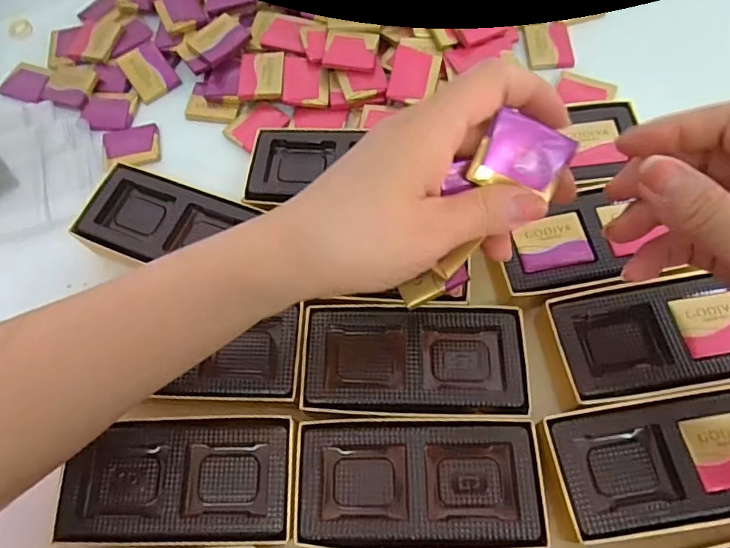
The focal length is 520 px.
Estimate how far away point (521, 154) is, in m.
0.221
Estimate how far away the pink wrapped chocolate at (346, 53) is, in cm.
36.9
